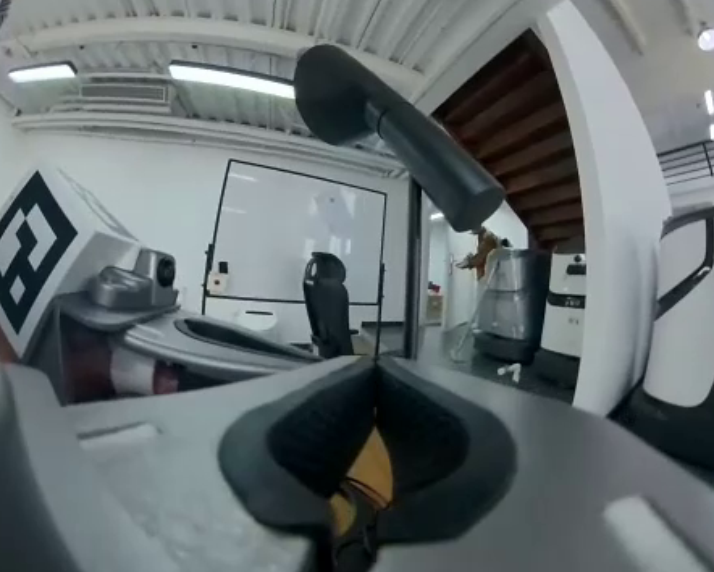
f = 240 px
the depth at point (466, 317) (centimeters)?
Roughly 389.9 centimeters from the viewpoint.
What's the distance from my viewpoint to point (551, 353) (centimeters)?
Around 152.6 centimeters.
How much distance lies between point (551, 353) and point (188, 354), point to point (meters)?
Close to 2.140 meters.
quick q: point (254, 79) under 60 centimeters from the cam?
No
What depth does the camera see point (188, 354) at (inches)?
That's 3.9 inches.
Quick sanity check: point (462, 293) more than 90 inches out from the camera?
Yes
